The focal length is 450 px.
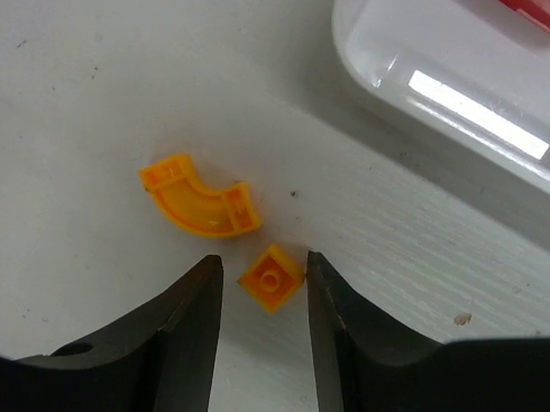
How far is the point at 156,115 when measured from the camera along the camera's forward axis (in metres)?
0.152

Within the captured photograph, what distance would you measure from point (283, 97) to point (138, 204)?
0.206 ft

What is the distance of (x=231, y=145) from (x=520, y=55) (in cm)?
9.4

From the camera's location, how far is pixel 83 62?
0.153m

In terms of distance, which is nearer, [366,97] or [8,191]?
[366,97]

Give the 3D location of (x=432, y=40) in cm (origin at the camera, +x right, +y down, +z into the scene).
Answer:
(4.9, -5.1, 13.5)

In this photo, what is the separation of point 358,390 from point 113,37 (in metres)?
0.144

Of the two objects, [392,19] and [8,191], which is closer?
[392,19]

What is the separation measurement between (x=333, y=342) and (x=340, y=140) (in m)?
0.082

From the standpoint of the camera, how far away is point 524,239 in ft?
0.461

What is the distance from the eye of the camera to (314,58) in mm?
142

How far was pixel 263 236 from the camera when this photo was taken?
15.2 cm

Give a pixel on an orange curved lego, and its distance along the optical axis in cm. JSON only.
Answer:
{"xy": [200, 200], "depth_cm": 15.0}

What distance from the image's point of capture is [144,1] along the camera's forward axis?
5.81 inches

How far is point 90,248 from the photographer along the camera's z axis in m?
0.162

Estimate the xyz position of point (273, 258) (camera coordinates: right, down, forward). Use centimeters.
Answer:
(-0.1, 1.7, 14.2)

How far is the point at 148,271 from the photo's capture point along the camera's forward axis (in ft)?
0.524

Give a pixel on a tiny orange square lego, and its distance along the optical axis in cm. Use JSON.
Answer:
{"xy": [271, 277], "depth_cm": 14.5}
